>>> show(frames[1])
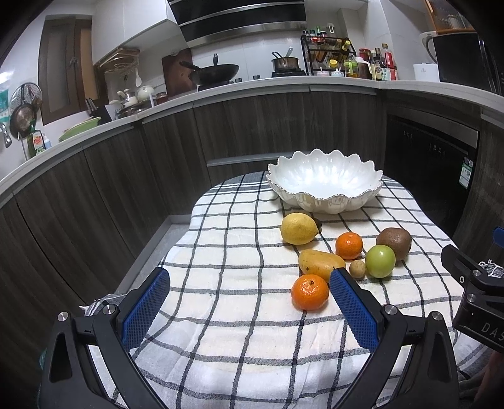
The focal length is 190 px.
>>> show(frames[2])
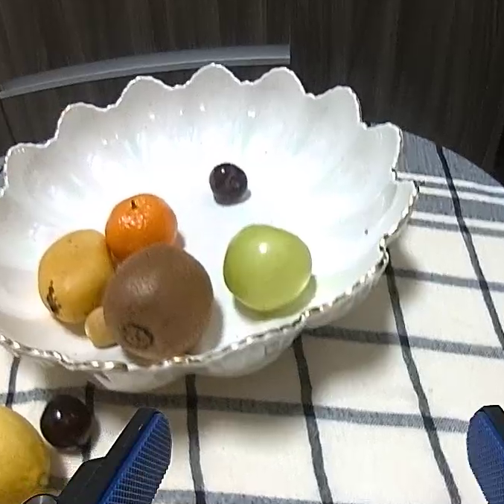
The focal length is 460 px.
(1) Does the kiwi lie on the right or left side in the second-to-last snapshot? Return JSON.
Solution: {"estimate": "right"}
